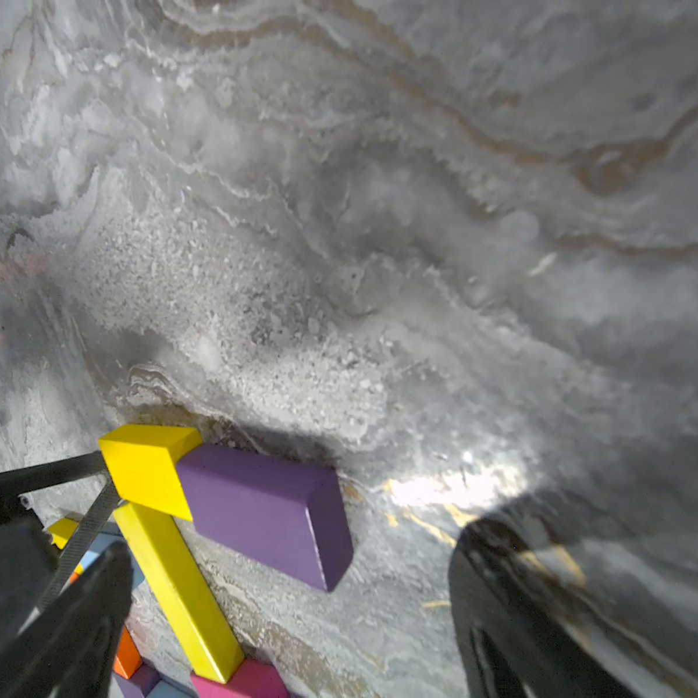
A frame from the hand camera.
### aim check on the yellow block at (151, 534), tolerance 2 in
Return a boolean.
False

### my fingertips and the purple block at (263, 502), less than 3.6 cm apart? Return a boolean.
True

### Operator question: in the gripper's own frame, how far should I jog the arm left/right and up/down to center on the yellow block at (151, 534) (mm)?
67 mm left / 66 mm down

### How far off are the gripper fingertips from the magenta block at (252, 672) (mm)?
128 mm

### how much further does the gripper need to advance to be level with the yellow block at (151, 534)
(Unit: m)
0.061 m

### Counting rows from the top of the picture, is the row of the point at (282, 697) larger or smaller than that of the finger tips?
Larger

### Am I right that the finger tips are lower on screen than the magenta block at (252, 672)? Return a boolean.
False

